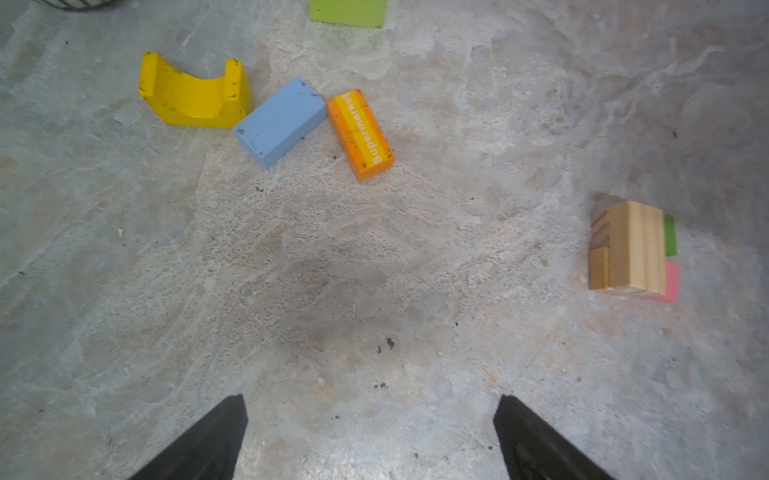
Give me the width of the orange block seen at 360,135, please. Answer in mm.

30 millimeters

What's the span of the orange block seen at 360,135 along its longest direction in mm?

61 millimeters

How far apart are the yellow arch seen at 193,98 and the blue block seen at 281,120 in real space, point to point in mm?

61 millimeters

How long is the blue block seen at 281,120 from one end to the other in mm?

62 millimeters

